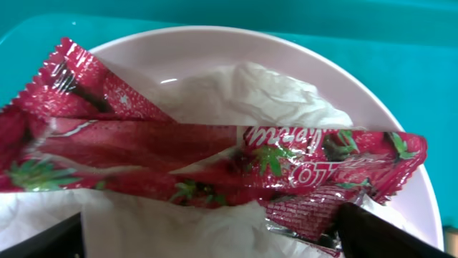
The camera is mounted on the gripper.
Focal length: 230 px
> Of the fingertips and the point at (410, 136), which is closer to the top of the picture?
the point at (410, 136)
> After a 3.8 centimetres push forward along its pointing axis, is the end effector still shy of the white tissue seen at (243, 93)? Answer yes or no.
no
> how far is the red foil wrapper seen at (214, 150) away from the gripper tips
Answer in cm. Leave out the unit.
3.0
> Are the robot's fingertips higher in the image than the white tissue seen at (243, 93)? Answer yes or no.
no
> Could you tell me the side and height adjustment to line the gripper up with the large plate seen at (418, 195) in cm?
7.7 right, then 0.8 up
